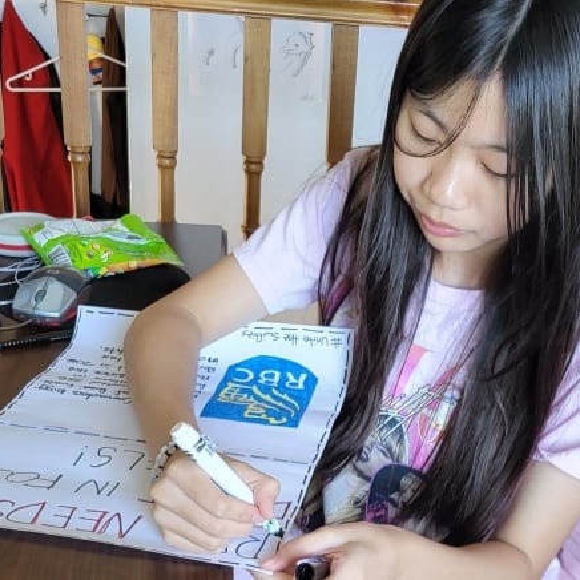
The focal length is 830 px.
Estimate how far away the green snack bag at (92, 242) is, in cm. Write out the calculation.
Edge pixels: (22, 232), (182, 264)
Physical size ≈ 19.9 cm
Apparent size = sqrt((182 - 22)^2 + (264 - 232)^2) = 163 px
Distance = focal length * physical size / apparent size = 830 * 19.9 / 163 = 101.3 cm
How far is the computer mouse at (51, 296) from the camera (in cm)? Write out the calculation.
Edge pixels: (14, 293), (86, 293)
Physical size ≈ 7.5 cm
Apparent size = 86 - 14 = 72 px
Distance = focal length * physical size / apparent size = 830 * 7.5 / 72 = 86.5 cm
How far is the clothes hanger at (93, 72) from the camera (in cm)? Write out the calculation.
Edge pixels: (5, 75), (121, 71)
Physical size ≈ 33.9 cm
Apparent size = sqrt((121 - 5)^2 + (75 - 71)^2) = 116 px
Distance = focal length * physical size / apparent size = 830 * 33.9 / 116 = 242.6 cm
